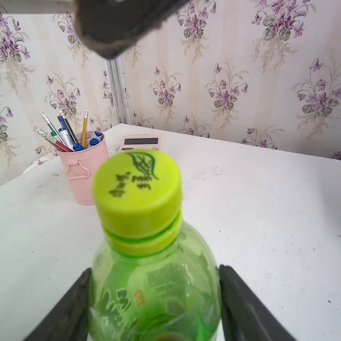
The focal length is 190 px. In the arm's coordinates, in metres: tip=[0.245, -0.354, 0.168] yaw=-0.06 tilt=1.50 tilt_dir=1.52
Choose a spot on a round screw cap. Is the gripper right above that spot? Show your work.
Round screw cap: at (137, 188)
Where the gripper would land: (159, 276)
Error right in the image ≈ -0.004 m
Error up in the image ≈ -0.005 m (as if seen from straight overhead; perspective puts the point's pixel above the landing spot)
Image right, in the arm's axes = (cos(yaw), sin(yaw)) = (cos(-0.06), sin(-0.06)) = (0.998, -0.060)
Image up, in the arm's axes = (-sin(yaw), cos(yaw)) = (0.060, 0.998)
Move = error right × image right + error up × image up = -0.004 × (0.998, -0.060) + (-0.005) × (0.060, 0.998) = (-0.004, -0.005) m
Target = tip + move = (0.245, -0.354) + (-0.004, -0.005) = (0.241, -0.359) m
Distance to move = √((-0.004)² + (-0.005)²) = 0.006 m
Lined up (within 0.02 m)? 0.006 < 0.02, so yes
